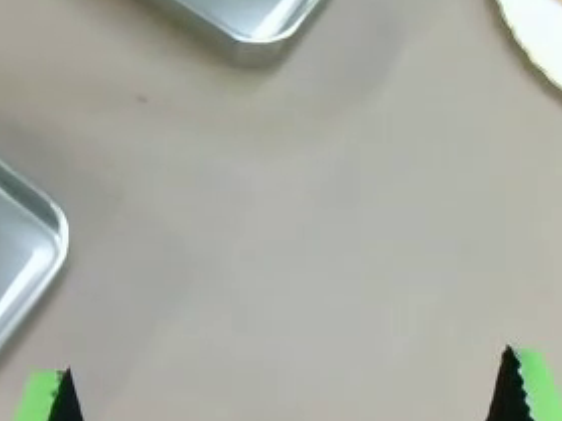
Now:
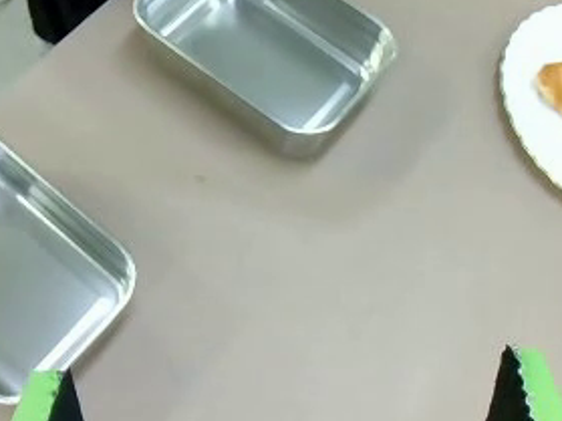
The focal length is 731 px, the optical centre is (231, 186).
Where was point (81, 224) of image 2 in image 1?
[4, 172]
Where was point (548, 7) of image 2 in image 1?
out of view
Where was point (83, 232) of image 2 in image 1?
[8, 179]
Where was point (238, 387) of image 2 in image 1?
[200, 341]
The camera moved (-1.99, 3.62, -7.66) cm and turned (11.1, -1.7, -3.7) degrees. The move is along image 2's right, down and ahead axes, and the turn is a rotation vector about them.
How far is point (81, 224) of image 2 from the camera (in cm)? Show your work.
Match in image 1: (4, 172)
Lens distortion: too large to triangulate
Depth by eye ≈ 47.7 cm
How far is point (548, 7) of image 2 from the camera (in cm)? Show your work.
Match in image 1: out of view, so can't triangulate
Depth by eye ≈ 62.8 cm
